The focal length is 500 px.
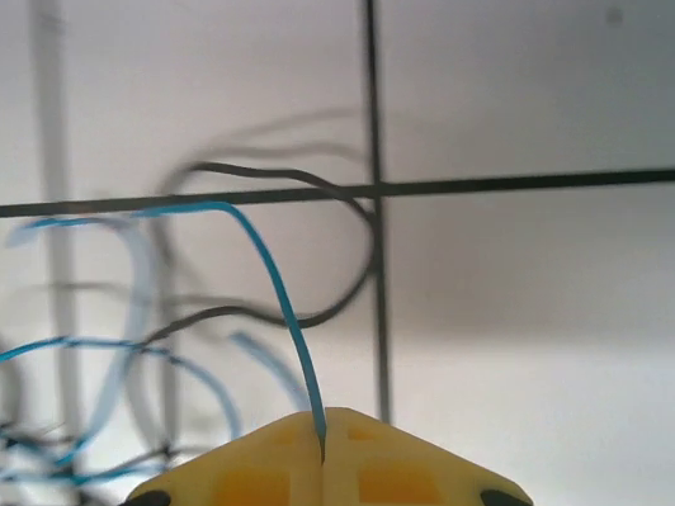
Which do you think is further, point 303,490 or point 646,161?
point 646,161

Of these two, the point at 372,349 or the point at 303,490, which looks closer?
the point at 303,490

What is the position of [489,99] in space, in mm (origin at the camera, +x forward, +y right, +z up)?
(135, 40, 41)

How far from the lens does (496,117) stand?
13.5 centimetres

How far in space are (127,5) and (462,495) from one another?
0.153m

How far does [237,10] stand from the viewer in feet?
0.462

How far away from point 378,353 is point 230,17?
10.5 cm

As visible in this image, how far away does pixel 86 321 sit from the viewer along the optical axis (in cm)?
15.2

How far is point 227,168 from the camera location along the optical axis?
5.67 inches

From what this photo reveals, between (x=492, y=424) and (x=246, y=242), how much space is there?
0.086 meters

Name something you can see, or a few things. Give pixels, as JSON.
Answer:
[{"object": "black cable", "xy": [274, 174]}, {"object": "blue cable", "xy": [291, 318]}]

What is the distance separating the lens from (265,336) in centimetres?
14.6

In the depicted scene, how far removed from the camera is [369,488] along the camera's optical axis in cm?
7.3

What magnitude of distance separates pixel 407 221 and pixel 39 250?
0.374 ft

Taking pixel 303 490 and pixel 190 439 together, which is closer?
pixel 303 490

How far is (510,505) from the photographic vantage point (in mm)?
61

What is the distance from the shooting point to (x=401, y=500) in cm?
7.2

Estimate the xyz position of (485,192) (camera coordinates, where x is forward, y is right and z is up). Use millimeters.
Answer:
(137, 40, 16)
